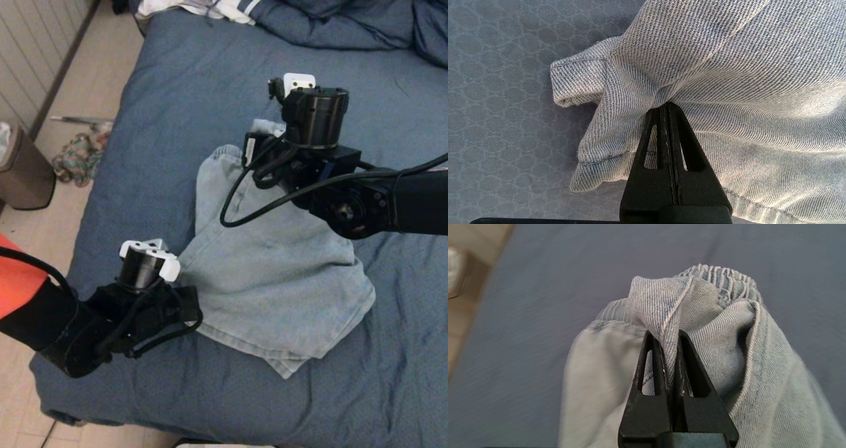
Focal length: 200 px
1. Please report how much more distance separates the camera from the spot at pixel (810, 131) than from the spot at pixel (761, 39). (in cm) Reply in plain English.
The spot at pixel (810, 131) is 4.1 centimeters farther back.
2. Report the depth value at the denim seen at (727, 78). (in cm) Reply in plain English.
Depth: 9.5 centimeters.
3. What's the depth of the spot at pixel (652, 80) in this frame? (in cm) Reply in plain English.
About 9.5 centimeters.
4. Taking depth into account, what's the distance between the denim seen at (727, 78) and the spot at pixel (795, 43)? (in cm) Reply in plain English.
Somewhere around 3.1 centimeters.
